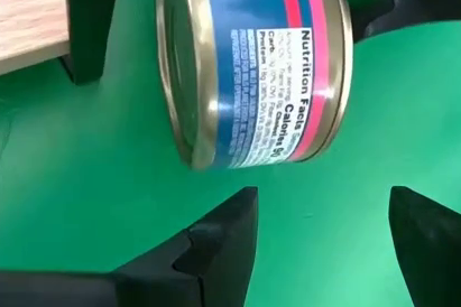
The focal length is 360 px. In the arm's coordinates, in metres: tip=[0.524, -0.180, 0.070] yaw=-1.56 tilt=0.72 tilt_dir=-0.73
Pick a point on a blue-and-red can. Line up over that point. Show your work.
Blue-and-red can: at (252, 54)
Going straight down, the gripper lands at: (230, 199)
Error right in the image ≈ -0.026 m, ignoring height (the point only appears right of the landing spot because of the viewpoint)
Error up in the image ≈ 0.037 m
Image right, in the arm's axes = (cos(yaw), sin(yaw)) = (cos(-1.56), sin(-1.56)) = (0.011, -1.000)
Image up, in the arm's axes = (-sin(yaw), cos(yaw)) = (1.000, 0.011)
Move = error right × image right + error up × image up = -0.026 × (0.011, -1.000) + 0.037 × (1.000, 0.011) = (0.037, 0.026) m
New position = tip + move = (0.524, -0.180) + (0.037, 0.026) = (0.561, -0.154) m
Distance to move = √(0.037² + 0.026²) = 0.045 m
Lined up before moving (within 0.02 m)? 0.045 ≥ 0.02, so no
